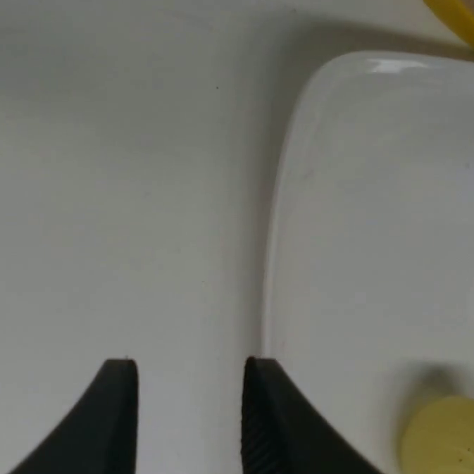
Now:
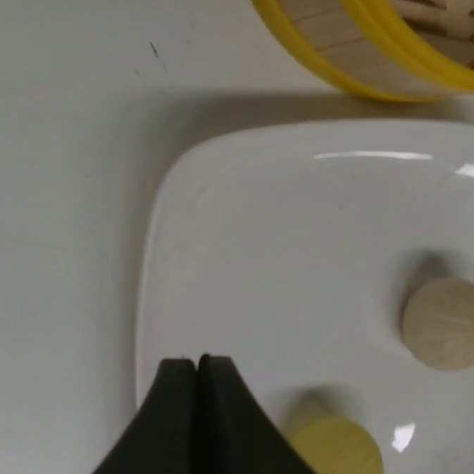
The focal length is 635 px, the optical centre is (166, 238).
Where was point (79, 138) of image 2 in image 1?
[209, 44]
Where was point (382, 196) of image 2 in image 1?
out of view
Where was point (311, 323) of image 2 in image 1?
[432, 289]
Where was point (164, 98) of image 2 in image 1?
[295, 19]
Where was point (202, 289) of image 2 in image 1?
[323, 229]
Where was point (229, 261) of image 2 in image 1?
[353, 203]
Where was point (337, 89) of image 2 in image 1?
[462, 43]
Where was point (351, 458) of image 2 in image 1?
out of view
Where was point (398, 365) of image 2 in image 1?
out of view
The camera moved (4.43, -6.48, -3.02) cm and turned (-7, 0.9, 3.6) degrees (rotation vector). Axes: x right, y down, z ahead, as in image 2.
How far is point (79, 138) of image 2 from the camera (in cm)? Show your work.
Match in image 1: (209, 44)
Lens distortion: small
With the camera's turn undone = (209, 44) rotated by (7, -0.9, -3.6) degrees = (185, -46)
Parallax in y = -46 - 138 = -184 px
Pixels from centre = -46 - 238 = -284 px
Depth = (focal length * move down - pixels from centre * move ahead) / parallax = (635 * (-6.48) - (-284) * (-3.02)) / (-184) = (-4114.8 - 857.68) / (-184) = -4972.48 / (-184) = 27.0 cm
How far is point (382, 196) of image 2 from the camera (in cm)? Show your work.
Match in image 1: out of view, so can't triangulate
Depth: about 34.3 cm
